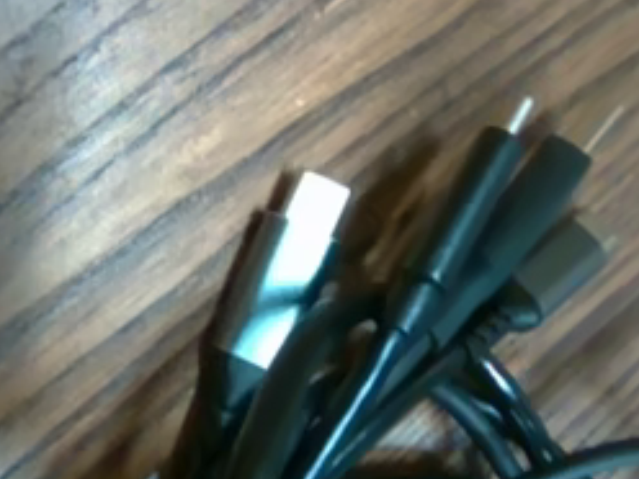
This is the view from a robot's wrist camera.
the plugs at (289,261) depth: 4.6 inches
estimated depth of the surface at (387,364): 4.5 inches
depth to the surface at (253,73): 4.6 inches
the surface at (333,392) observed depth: 4.6 inches
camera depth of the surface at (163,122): 4.3 inches
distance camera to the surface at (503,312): 5.0 inches
